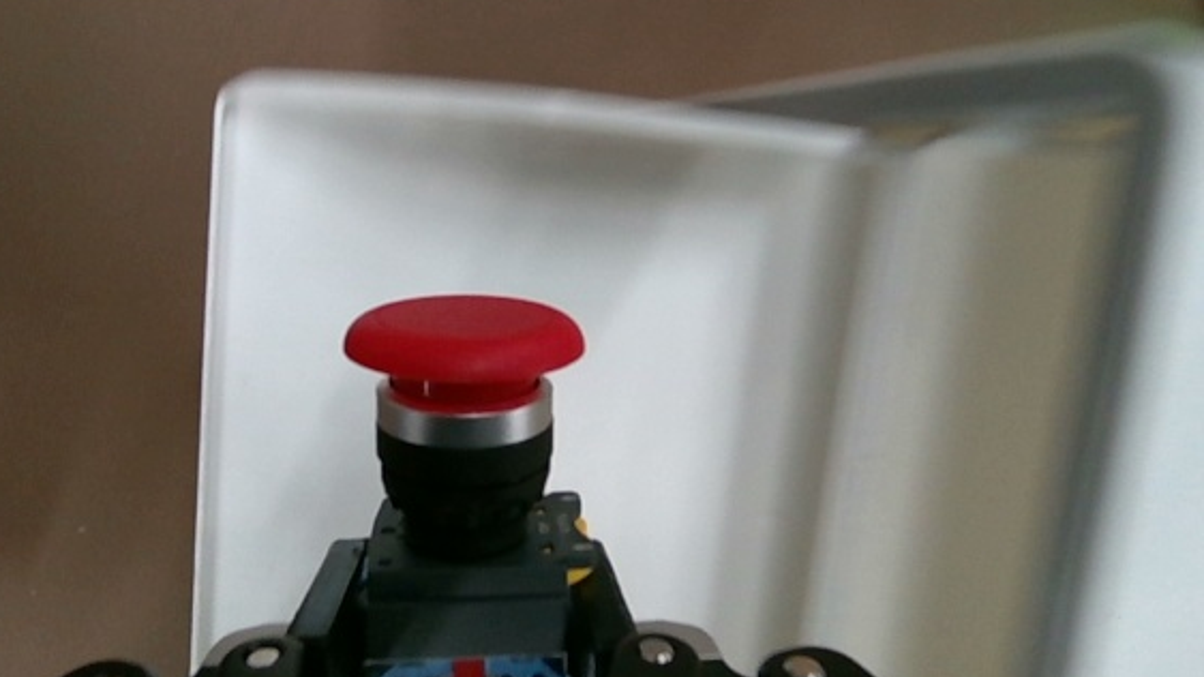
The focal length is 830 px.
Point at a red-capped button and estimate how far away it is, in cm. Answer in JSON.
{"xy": [455, 352], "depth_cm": 12.7}
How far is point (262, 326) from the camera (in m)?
0.227
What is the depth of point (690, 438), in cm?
26.5
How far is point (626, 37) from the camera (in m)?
0.402
